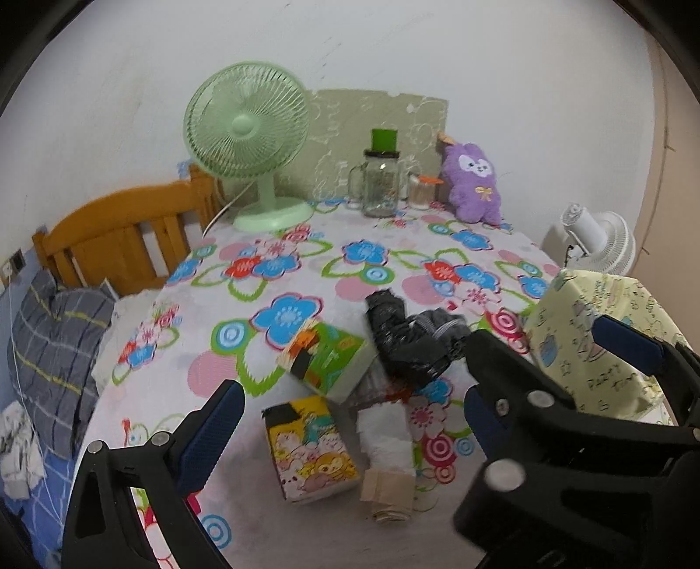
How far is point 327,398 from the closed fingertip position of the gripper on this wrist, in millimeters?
66

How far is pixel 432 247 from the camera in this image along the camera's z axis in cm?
43.7

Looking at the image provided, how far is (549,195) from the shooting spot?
64.4 cm

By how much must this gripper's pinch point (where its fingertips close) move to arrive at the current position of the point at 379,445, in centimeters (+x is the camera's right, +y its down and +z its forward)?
(1.9, 6.4, 4.2)

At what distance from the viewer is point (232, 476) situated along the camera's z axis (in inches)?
6.20

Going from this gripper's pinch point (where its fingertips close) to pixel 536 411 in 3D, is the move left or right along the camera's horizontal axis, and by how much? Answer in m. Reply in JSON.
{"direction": "right", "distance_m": 0.042}

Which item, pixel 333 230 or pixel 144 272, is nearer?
pixel 333 230

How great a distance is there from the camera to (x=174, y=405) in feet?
0.651

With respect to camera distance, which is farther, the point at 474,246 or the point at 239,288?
the point at 474,246

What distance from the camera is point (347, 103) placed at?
0.489m

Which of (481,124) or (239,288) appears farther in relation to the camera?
(481,124)

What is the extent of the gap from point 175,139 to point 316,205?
0.421 m

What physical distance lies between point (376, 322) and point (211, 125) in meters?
0.391

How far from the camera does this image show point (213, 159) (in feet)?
1.156

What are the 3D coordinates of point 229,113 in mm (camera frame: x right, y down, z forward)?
(-188, -294, 300)

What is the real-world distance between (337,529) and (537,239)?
963 mm

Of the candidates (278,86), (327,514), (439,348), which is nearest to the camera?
(327,514)

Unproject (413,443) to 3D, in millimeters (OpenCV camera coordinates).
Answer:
(47, 106, 186)

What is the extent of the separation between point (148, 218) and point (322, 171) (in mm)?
493

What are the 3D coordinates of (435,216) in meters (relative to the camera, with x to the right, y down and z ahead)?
(0.184, -0.198, 0.558)

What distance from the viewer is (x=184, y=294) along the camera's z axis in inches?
12.96

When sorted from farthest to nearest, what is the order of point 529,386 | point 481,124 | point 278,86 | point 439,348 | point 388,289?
point 481,124, point 278,86, point 388,289, point 439,348, point 529,386

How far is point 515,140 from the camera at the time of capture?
0.543 metres

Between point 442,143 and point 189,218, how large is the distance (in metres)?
0.685

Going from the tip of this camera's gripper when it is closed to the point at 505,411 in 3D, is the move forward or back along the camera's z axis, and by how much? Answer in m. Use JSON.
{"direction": "back", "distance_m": 0.071}

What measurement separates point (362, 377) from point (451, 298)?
0.588 feet

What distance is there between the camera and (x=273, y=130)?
34.3 centimetres
